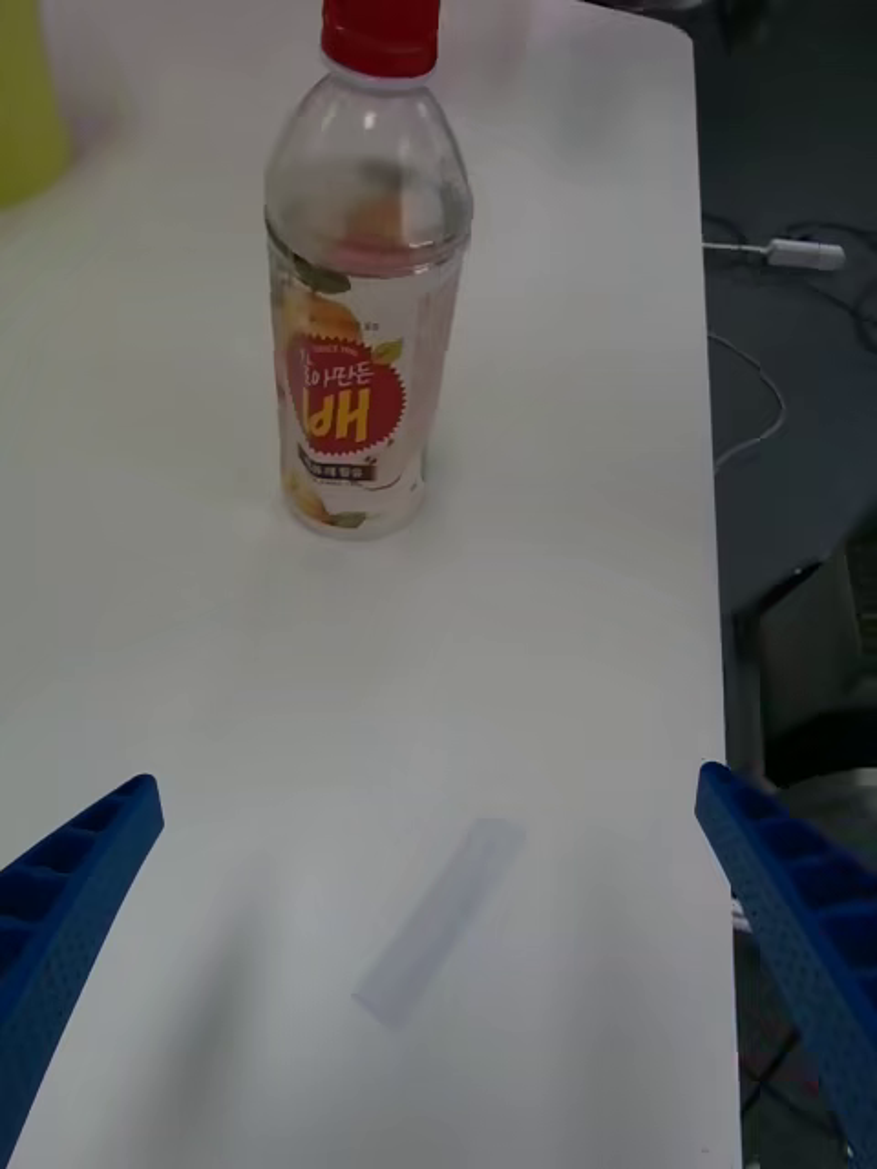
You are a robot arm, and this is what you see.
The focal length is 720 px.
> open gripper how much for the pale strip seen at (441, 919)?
Approx. 19 mm.
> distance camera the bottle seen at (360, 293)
Approx. 225 mm.
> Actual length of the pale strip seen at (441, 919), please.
Approx. 80 mm.
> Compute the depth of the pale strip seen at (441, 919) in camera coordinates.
Approx. 255 mm.
